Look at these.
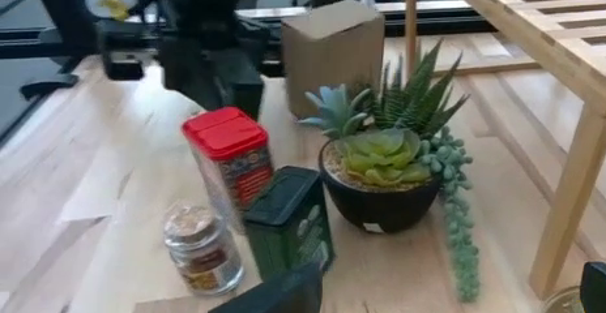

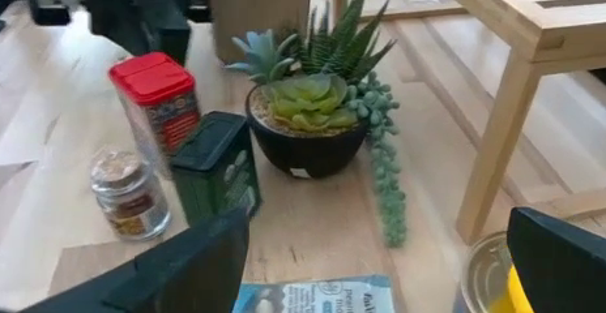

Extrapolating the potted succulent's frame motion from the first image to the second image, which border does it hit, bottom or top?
Top.
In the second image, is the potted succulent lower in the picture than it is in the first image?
No.
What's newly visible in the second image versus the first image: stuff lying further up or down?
Down.
